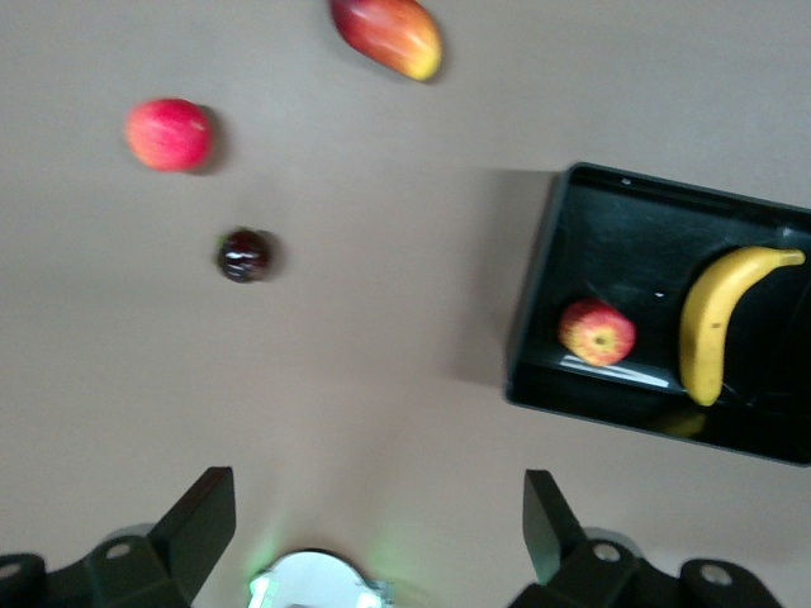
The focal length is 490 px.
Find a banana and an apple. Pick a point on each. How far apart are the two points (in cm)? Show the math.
Banana: at (716, 322), depth ≈ 51.6 cm
Apple: at (598, 333), depth ≈ 50.6 cm
Offset in the image plane ≈ 13.0 cm
Depth offset = 51.6 - 50.6 = 1.0 cm
Straight-line distance = √(offset in the image plane² + depth offset²) = √(13.0² + 1.0²) = 13.0 cm
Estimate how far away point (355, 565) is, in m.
0.708
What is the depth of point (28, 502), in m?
0.729
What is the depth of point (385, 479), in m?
0.661
